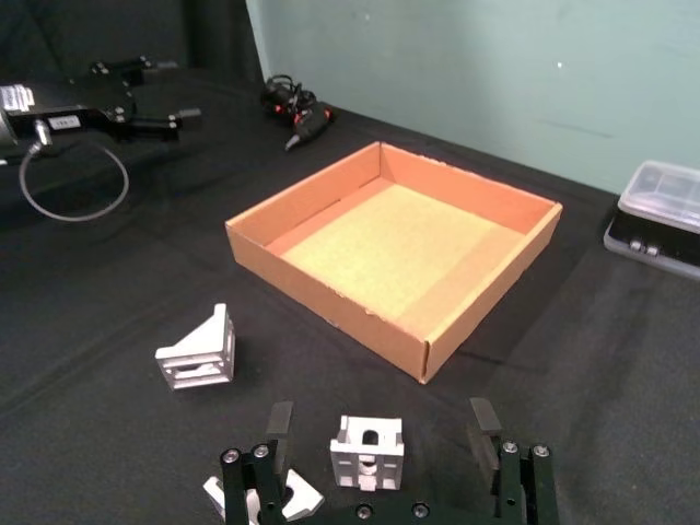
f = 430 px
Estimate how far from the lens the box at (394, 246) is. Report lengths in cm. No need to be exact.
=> 38 cm.
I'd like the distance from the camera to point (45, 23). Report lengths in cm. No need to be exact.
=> Approximately 75 cm.
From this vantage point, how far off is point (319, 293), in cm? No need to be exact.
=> Roughly 30 cm from the viewpoint.
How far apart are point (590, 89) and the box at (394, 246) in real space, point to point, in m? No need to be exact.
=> Around 0.49 m.
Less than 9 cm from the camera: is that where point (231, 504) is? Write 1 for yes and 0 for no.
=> 0
